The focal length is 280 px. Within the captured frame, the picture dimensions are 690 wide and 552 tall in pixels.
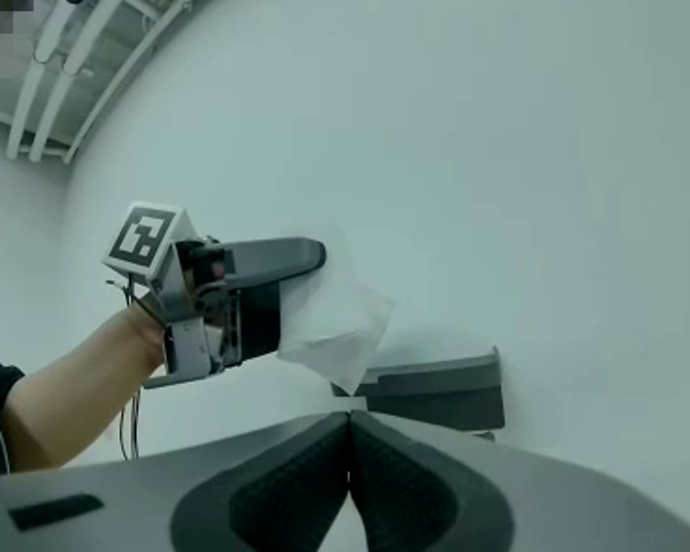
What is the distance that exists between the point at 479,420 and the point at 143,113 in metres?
1.36

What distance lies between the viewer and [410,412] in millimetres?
330

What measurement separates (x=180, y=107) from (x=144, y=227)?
76.7cm

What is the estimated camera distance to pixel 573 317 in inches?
10.37

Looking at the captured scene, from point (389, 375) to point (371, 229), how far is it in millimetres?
207

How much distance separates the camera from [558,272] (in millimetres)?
276

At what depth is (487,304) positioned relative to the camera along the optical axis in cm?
31.0

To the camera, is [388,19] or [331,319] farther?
[388,19]

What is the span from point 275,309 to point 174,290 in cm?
9.7

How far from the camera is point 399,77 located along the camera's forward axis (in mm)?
394

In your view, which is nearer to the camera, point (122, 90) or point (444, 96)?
point (444, 96)

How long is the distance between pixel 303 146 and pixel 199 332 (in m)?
0.37

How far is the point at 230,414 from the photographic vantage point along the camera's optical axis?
18.69 inches

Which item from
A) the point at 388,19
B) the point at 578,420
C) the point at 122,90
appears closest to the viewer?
the point at 578,420

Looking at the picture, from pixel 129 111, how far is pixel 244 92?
87.1 centimetres

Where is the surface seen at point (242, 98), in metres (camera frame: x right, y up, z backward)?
(-0.238, 0.407, -0.568)

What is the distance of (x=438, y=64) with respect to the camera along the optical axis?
1.200 ft

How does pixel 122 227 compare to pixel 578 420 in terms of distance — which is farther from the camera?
pixel 578 420

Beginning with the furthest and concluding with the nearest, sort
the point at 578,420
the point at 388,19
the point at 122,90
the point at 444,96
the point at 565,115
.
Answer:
the point at 122,90
the point at 388,19
the point at 444,96
the point at 565,115
the point at 578,420

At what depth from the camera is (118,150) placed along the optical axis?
0.94 metres

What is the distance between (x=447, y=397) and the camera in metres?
0.31

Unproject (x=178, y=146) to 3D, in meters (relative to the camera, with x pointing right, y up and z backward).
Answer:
(-0.455, 0.351, -0.672)

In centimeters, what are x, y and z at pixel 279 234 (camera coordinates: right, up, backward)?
(-10.9, 6.8, -46.1)
